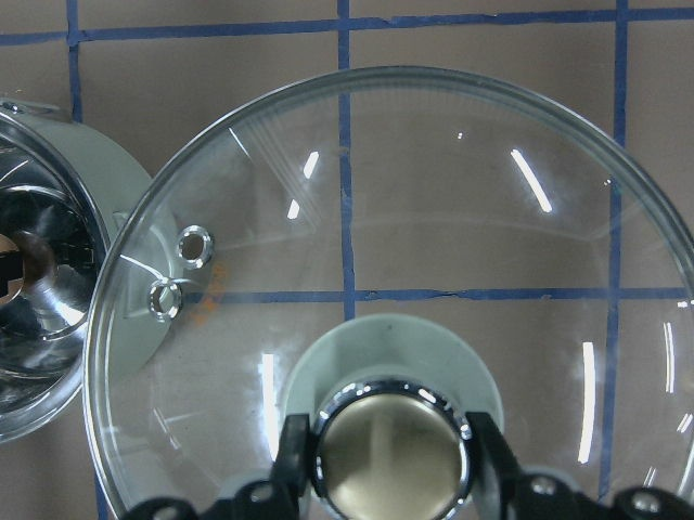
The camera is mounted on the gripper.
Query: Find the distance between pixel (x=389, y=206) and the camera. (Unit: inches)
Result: 17.2 in
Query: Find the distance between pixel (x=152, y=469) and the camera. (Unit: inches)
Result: 8.5 in
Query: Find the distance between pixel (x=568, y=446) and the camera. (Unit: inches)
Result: 17.9 in
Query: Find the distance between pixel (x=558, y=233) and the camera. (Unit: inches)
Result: 17.1 in
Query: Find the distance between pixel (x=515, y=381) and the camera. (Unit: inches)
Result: 17.9 in
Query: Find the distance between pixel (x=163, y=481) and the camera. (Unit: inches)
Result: 8.6 in
